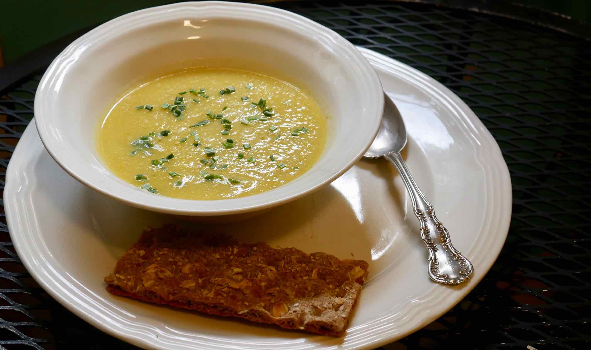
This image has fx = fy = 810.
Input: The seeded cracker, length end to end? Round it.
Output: approximately 11 cm
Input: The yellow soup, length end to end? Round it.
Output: approximately 13 cm
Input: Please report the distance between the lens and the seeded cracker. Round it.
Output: approximately 38 cm
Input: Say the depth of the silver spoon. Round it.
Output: approximately 41 cm
